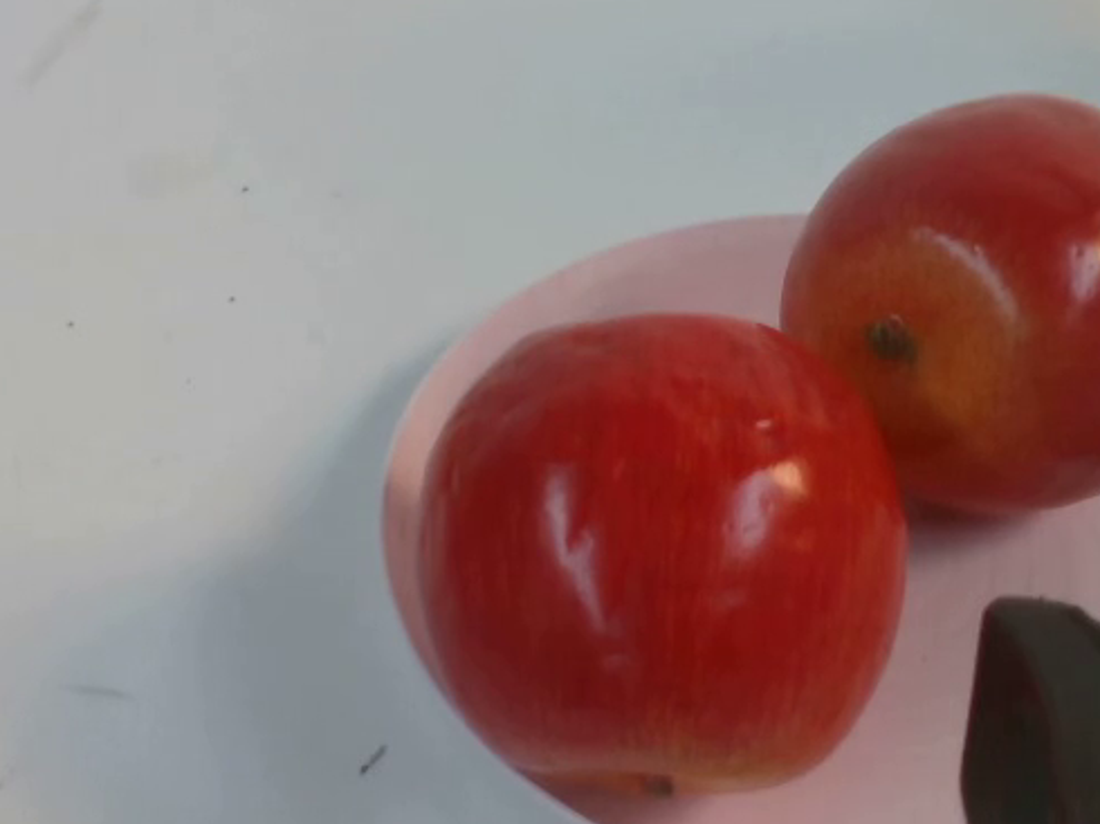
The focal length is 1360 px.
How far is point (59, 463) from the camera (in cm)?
31.1
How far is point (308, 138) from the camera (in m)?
0.412
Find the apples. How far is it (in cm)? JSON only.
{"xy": [663, 542], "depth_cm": 19.1}
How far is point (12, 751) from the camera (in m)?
0.255
